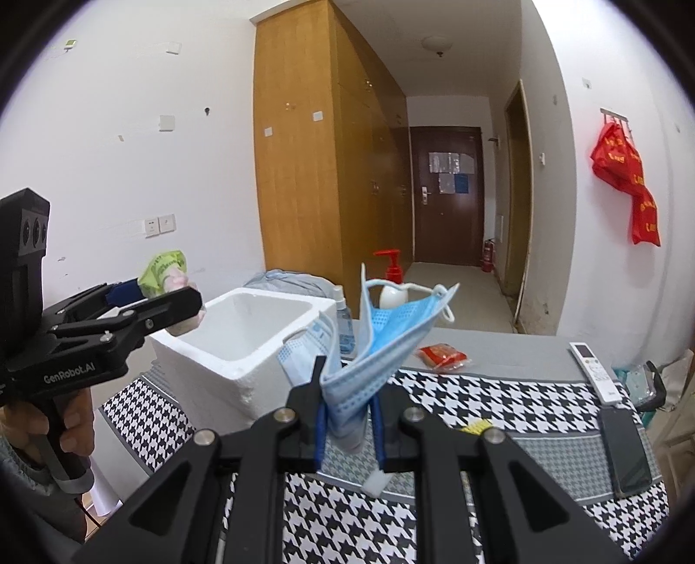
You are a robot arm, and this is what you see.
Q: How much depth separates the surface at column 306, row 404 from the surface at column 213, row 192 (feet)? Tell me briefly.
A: Looks like 3.9 feet.
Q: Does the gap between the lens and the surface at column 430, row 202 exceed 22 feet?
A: Nope
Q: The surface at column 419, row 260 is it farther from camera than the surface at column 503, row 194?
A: Yep
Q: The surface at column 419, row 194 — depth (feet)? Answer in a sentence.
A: The surface at column 419, row 194 sits about 11.5 feet away.
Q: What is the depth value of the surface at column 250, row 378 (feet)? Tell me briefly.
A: 0.6 feet.
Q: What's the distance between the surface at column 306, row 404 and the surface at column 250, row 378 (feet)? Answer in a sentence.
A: That's roughly 0.4 feet.
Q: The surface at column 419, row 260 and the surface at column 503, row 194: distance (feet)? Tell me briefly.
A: approx 5.4 feet
